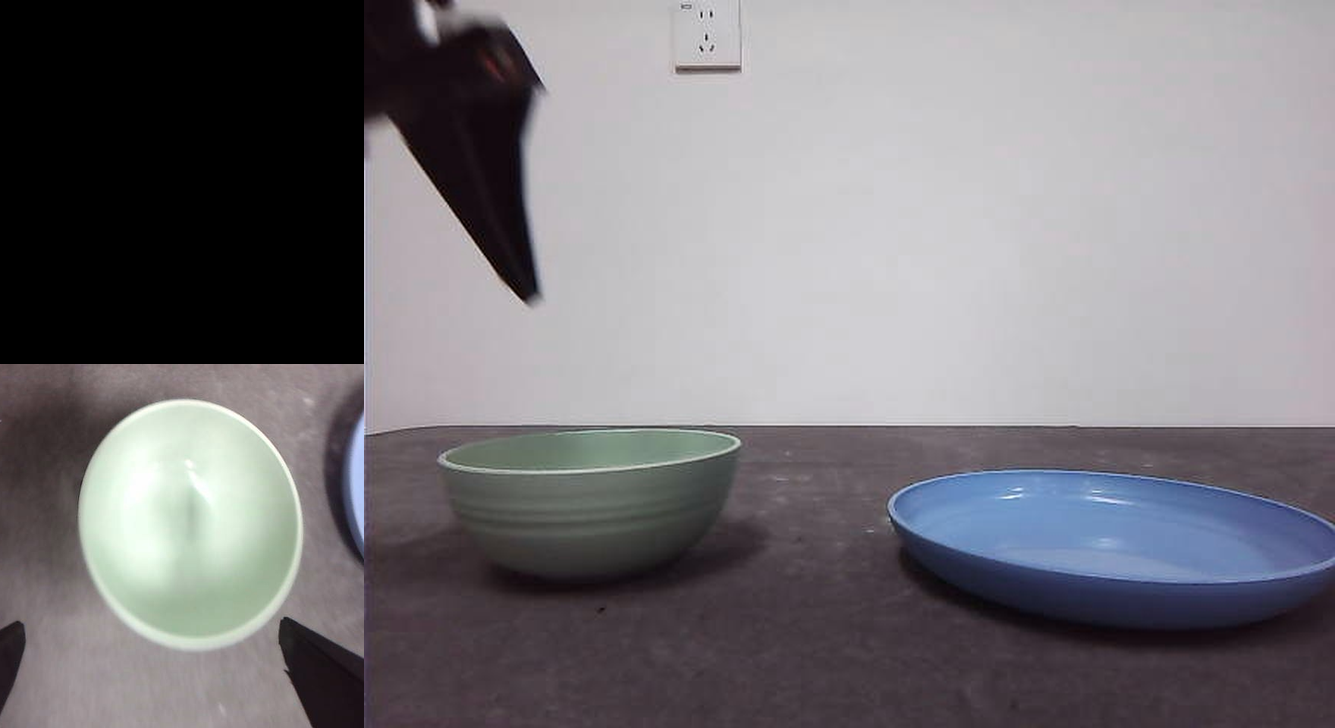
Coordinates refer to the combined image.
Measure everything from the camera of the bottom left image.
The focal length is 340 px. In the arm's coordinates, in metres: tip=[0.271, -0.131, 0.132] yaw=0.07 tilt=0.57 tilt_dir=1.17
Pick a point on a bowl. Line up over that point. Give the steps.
Bowl: pixel (189, 523)
Where the gripper would land: (124, 619)
Gap right in the image ≈ 0.058 m
Gap up in the image ≈ 0.064 m
Image right, in the arm's axes = (cos(yaw), sin(yaw)) = (cos(0.07), sin(0.07)) = (0.998, 0.070)
Image up, in the arm's axes = (-sin(yaw), cos(yaw)) = (-0.070, 0.998)
Move = gap right × image right + gap up × image up = 0.058 × (0.998, 0.070) + 0.064 × (-0.070, 0.998) = (0.053, 0.068) m
New position = tip + move = (0.271, -0.131) + (0.053, 0.068) = (0.324, -0.063) m
Length of the move = √(0.053² + 0.068²) = 0.086 m
Lined up already (within 0.02 m)? 0.086 ≥ 0.02, so no
